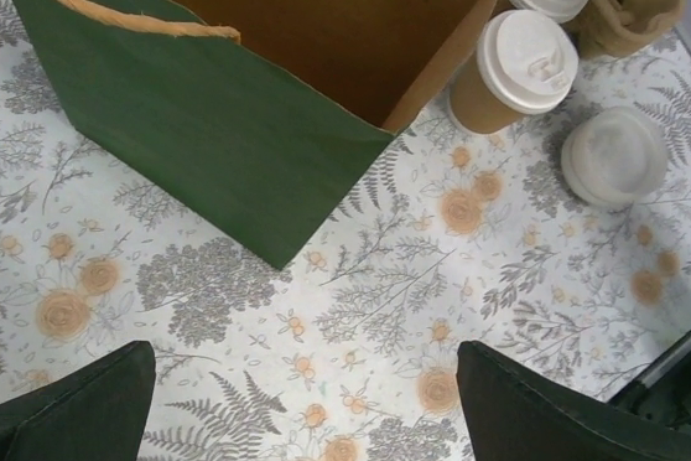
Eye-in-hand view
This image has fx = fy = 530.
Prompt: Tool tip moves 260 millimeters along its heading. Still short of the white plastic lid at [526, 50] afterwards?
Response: yes

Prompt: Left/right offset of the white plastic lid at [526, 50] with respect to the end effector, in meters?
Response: right by 0.177 meters

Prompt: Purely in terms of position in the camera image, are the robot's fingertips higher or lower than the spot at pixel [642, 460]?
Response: higher

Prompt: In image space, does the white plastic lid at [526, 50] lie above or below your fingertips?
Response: above

